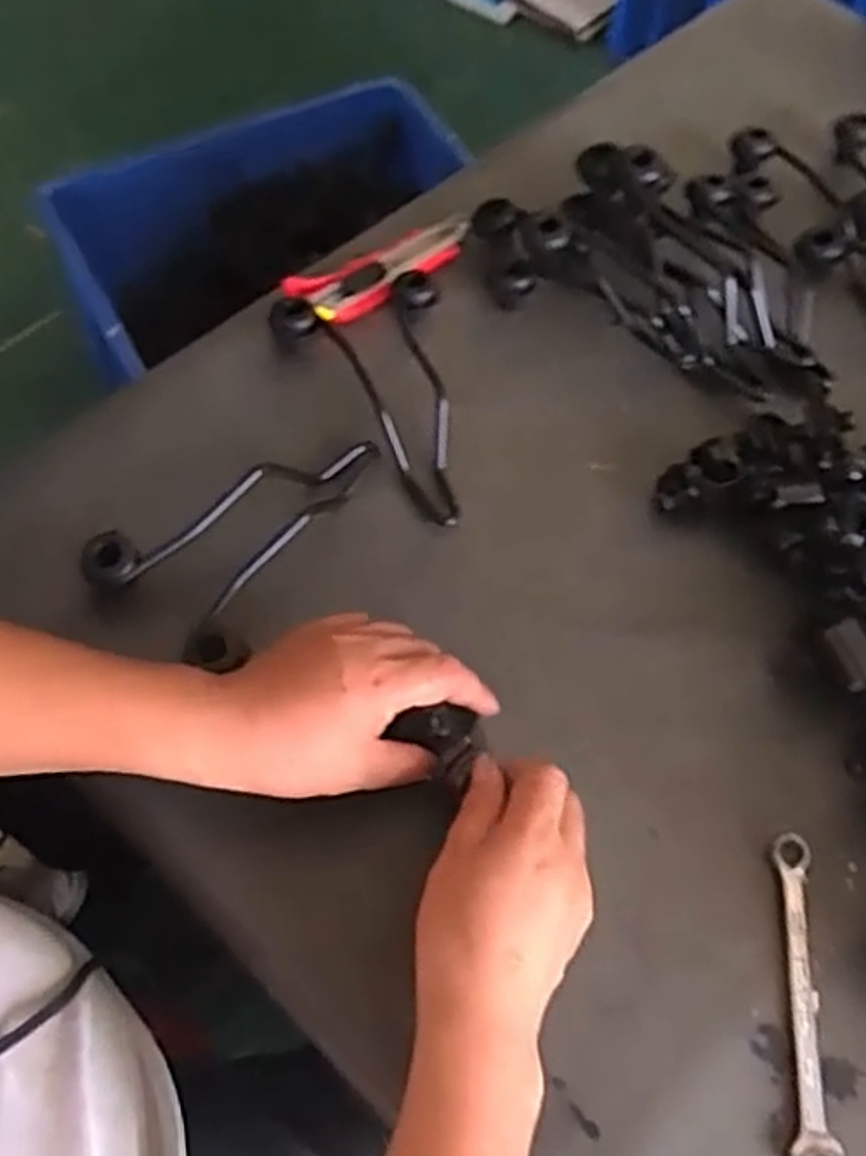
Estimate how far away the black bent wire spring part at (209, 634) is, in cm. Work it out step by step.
Endpoints: (366, 441), (213, 672)
Physical span ≈ 16.9 cm
Apparent span = √((366 − 213)² + (672 − 441)²) = 277 px
Focal length ≈ 1020 px
Distance = focal length × physical span / apparent span = 1020 × 16.9 / 277 = 62.2 cm
